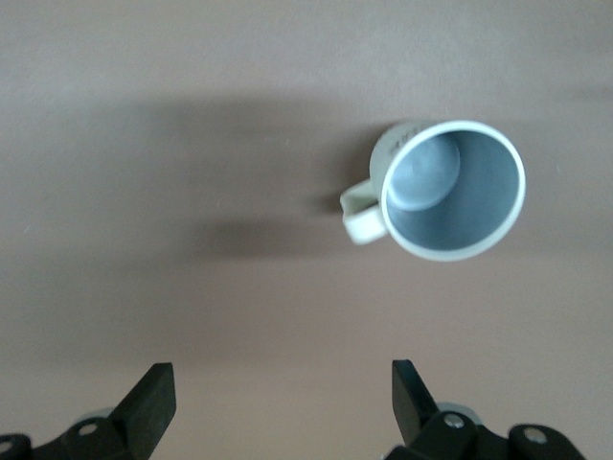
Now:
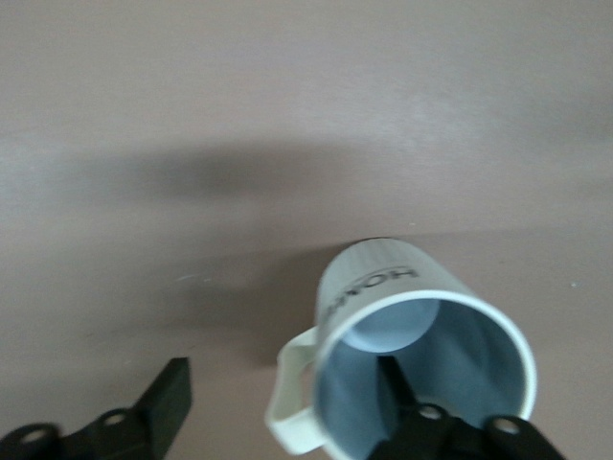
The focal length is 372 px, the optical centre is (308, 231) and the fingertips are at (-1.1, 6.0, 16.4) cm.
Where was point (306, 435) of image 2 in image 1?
[372, 223]
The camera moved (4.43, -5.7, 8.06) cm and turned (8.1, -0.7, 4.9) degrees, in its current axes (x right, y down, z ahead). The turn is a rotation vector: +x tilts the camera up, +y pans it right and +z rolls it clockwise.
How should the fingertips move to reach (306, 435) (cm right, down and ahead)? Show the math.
Same point in image 1: (372, 223)
Lens distortion: small
With the camera's turn undone = (372, 223) rotated by (-8.1, 0.7, -4.9) degrees = (378, 270)
Shift in y = 270 - 435 = -165 px
Pixels from centre = 270 - 231 = 39 px
Depth = (focal length * move down - pixels from centre * move ahead) / shift = (372 * (-5.7) - 39 * 8.06) / (-165) = (-2120.4 - 314.34) / (-165) = -2434.74 / (-165) = 14.8 cm
Right of the camera = (x - centre x) * depth / focal length = (306 - 308) * 14.8 / 372 = -0.1 cm
Down from the camera = (y - centre y) * depth / focal length = (435 - 231) * 14.8 / 372 = 8.1 cm
Offset = (right, down, depth) - fingertips = (-0.1, 8.1, 14.8) - (-1.1, 6.0, 16.4) = (1.0, 2.1, -1.6) cm
Would the fingertips close on that exact spot? no
